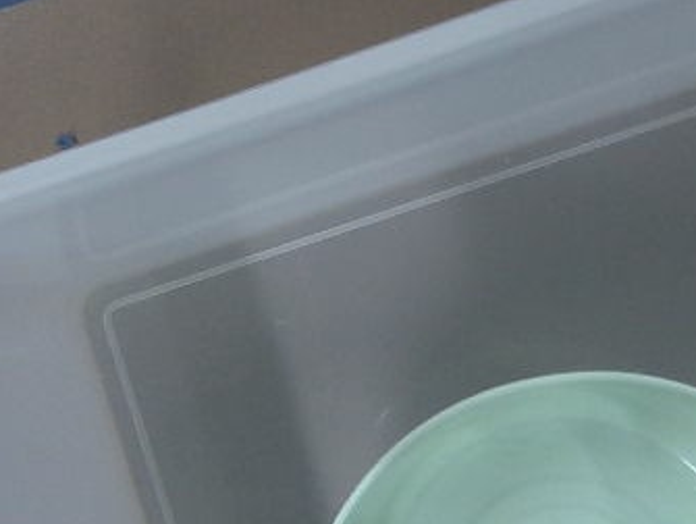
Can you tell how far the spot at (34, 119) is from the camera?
It's roughly 0.253 metres from the lens.
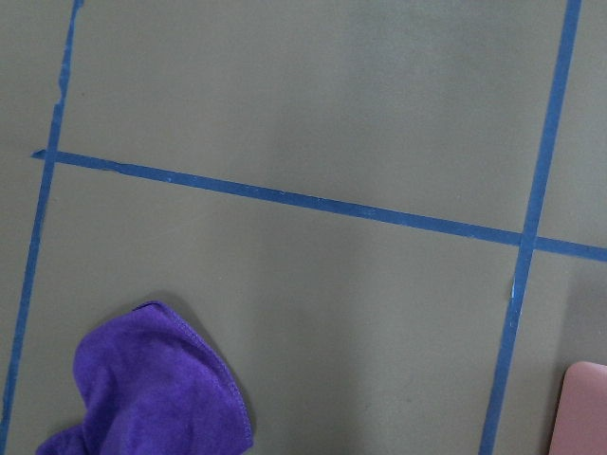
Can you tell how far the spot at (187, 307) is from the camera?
It's roughly 0.366 metres from the lens.
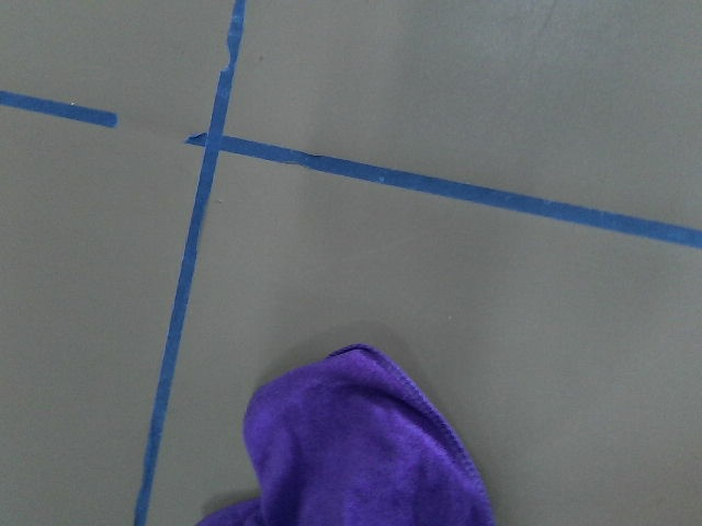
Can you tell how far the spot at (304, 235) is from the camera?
It's roughly 0.319 metres from the lens.
